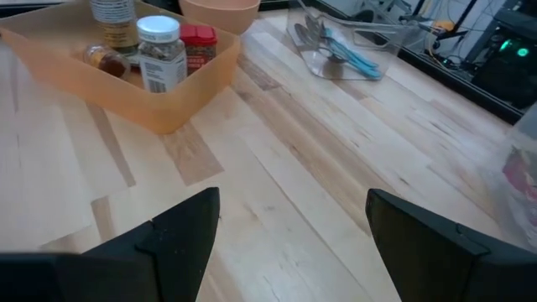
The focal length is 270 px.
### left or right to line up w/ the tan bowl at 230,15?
left

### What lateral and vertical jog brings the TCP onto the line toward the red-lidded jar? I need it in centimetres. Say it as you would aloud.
left by ten centimetres, up by eight centimetres

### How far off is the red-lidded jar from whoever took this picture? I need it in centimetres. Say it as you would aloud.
thirty-five centimetres

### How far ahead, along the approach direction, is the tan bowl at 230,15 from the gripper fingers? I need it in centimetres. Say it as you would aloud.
forty-two centimetres

